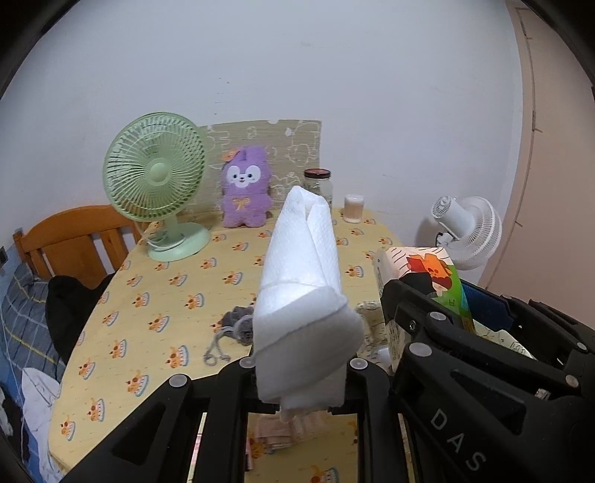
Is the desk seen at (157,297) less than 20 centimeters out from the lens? no
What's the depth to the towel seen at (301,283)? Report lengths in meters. 0.065 meters
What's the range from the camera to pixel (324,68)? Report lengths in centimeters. 47.9 centimeters
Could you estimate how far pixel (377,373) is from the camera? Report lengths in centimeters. 7.1 centimeters
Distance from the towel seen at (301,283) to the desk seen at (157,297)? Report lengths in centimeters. 40.4 centimeters
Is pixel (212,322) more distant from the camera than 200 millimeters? yes
